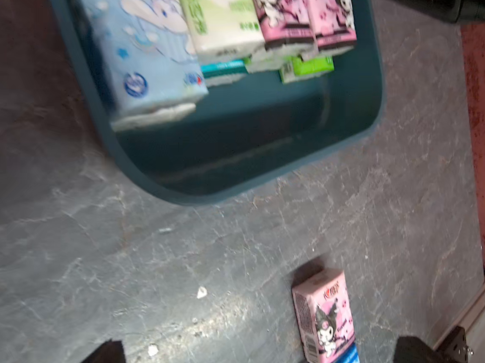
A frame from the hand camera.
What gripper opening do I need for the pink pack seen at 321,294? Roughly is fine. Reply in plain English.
Somewhere near 5 centimetres.
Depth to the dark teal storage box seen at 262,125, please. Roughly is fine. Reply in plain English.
It's about 26 centimetres away.
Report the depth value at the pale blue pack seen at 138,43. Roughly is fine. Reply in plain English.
I'd say 14 centimetres.
